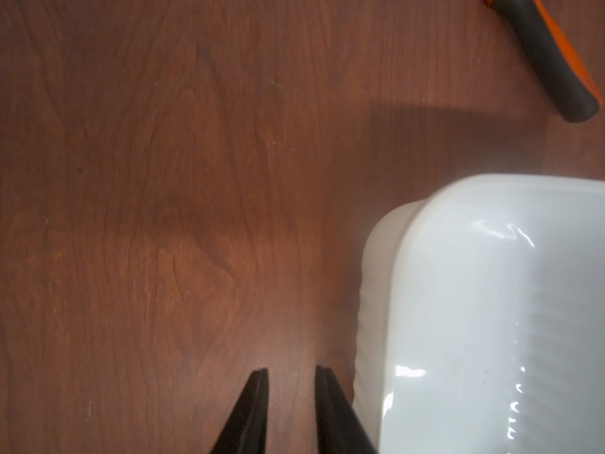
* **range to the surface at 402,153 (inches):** 7.1
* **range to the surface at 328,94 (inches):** 6.7
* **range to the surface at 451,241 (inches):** 7.4
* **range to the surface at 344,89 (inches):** 6.8
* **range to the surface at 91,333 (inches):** 6.2
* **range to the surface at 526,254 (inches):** 7.7
